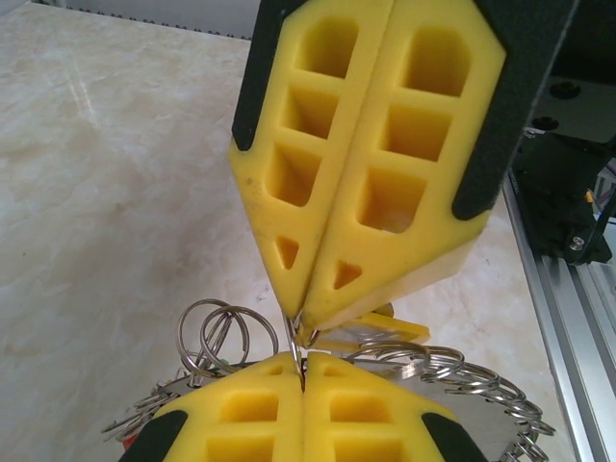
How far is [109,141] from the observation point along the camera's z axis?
1.274 feet

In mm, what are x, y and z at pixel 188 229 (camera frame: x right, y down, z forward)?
(-97, -4, 323)

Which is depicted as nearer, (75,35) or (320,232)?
(320,232)

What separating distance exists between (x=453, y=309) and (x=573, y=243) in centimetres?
14.2

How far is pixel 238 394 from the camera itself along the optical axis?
0.072 meters

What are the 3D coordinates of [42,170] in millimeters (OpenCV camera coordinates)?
(-243, -59, 352)

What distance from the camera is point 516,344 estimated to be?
0.920 ft

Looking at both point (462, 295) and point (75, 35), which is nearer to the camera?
point (462, 295)

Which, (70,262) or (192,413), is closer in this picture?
(192,413)

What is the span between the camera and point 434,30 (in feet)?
0.200

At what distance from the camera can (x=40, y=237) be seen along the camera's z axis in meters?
0.302

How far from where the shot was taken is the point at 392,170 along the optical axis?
0.064 metres

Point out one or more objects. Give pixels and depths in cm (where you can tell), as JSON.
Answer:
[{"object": "thin wire ring", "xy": [292, 337]}, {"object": "yellow-tagged key", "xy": [384, 330], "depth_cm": 10.6}]

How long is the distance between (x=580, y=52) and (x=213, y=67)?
504 millimetres

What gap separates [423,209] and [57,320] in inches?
10.98

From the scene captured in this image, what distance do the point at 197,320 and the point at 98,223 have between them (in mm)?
129

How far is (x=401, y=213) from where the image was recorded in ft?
0.238

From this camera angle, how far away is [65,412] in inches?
8.71
